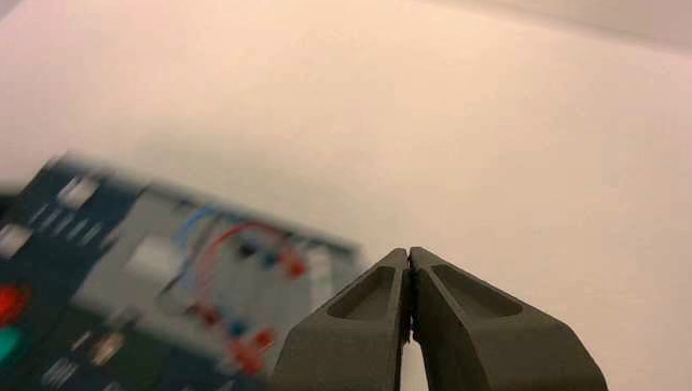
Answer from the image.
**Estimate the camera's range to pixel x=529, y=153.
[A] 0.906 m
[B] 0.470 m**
[B]

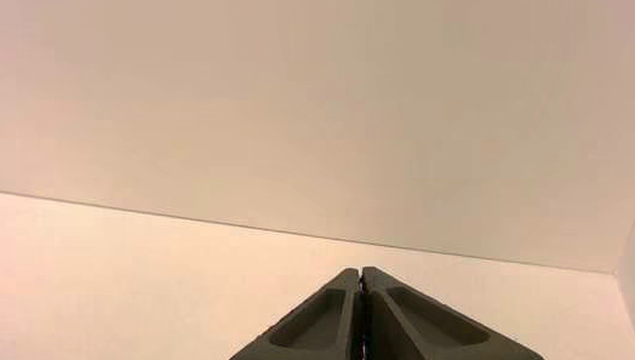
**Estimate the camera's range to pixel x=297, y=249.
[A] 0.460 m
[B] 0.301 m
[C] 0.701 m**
[C]

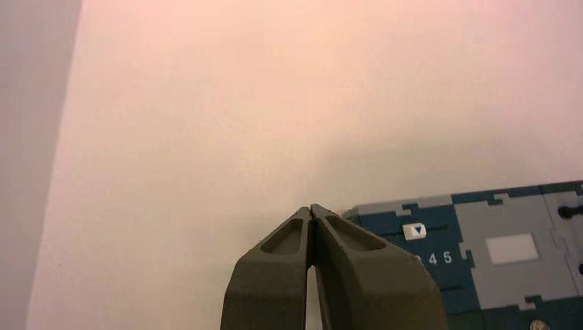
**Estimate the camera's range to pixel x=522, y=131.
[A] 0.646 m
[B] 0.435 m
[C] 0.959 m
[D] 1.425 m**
[B]

